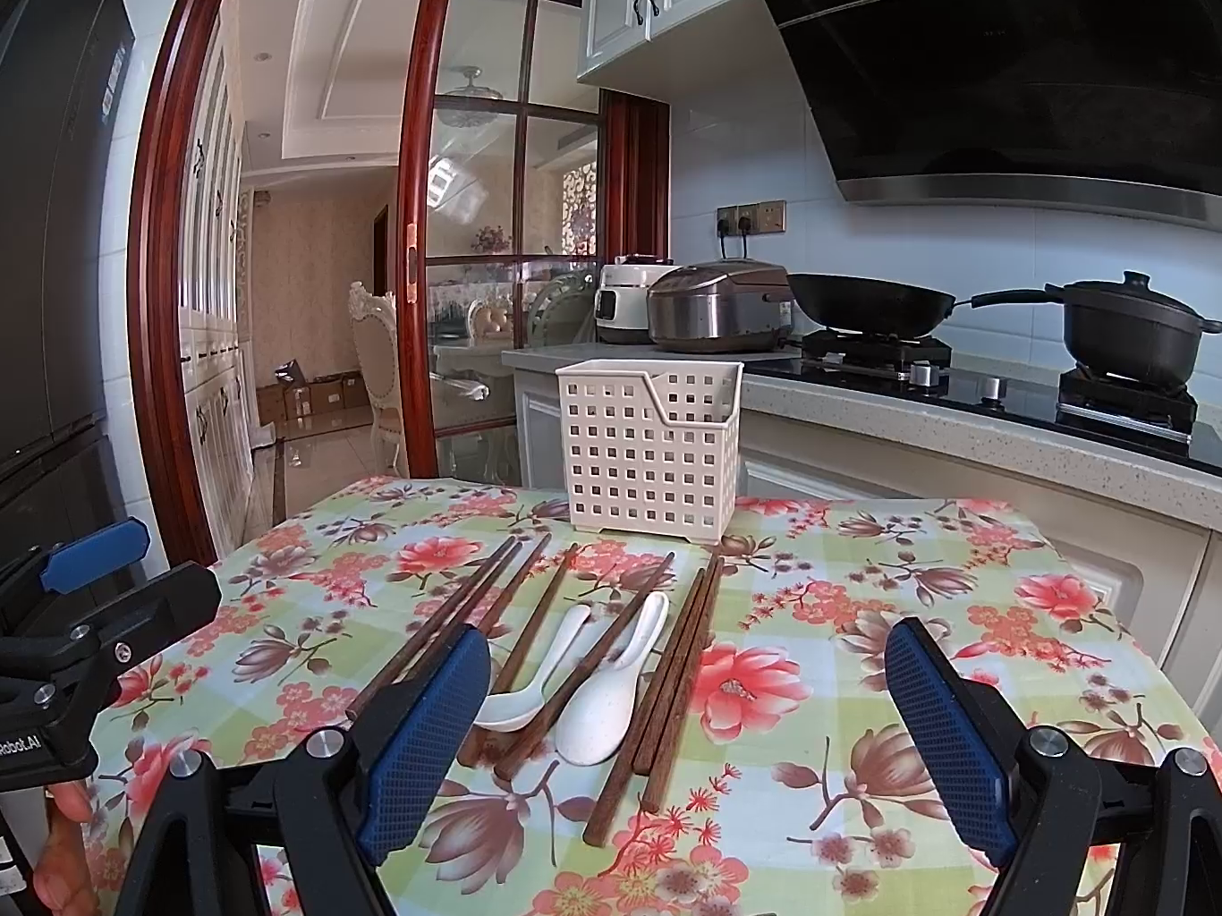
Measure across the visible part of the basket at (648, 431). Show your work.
Real size ≈ 16.0 cm
Edges: (645, 532), (650, 360)
Size in pixels = √((650 − 645)² + (532 − 360)²) = 172 px
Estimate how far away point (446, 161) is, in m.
1.269
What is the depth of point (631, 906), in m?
0.163
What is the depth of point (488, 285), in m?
1.483
